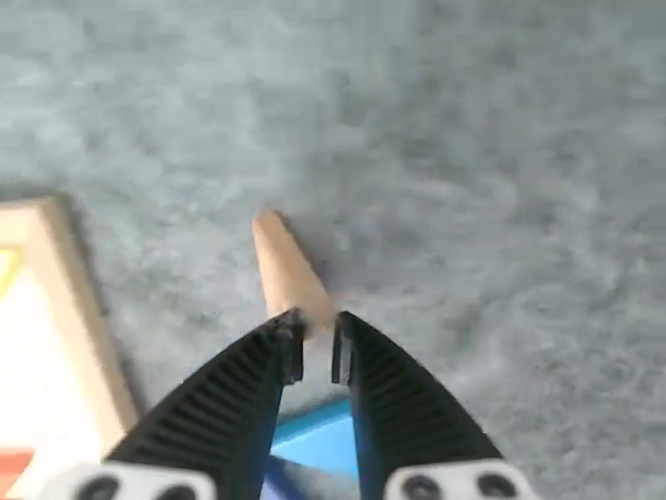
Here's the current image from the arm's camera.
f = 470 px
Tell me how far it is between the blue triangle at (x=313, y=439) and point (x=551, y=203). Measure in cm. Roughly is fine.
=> 10 centimeters
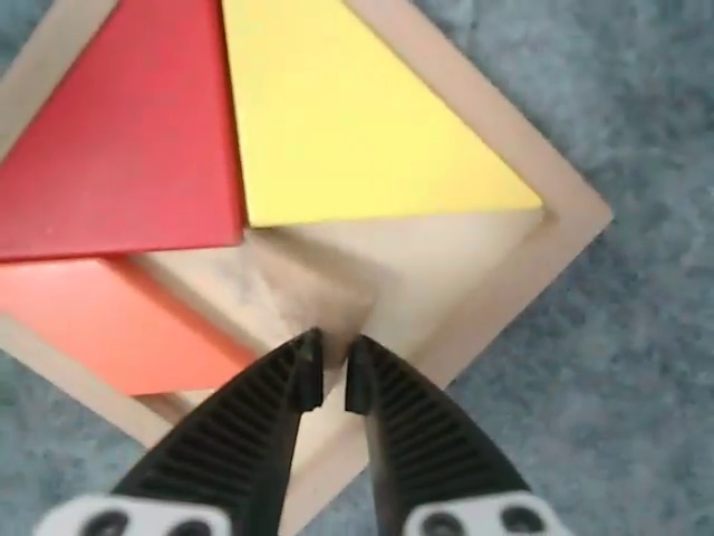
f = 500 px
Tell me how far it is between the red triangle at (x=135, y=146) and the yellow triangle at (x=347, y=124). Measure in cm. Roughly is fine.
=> 4 centimeters
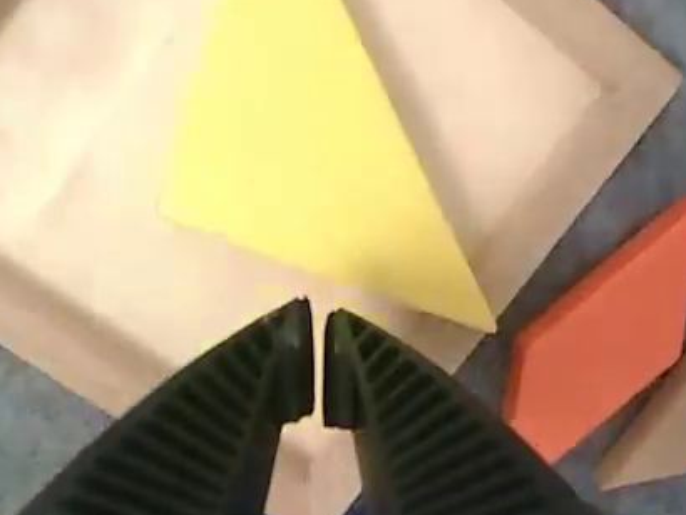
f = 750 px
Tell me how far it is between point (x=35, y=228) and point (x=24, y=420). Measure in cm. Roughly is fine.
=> 4 centimeters
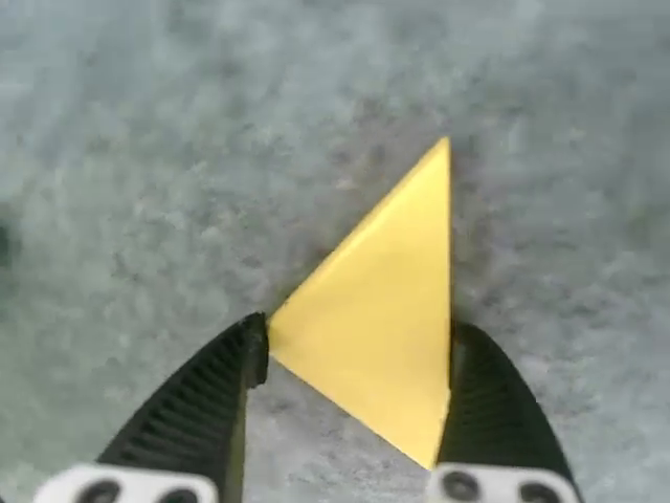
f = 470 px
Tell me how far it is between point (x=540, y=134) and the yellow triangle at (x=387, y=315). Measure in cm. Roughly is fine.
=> 5 centimeters
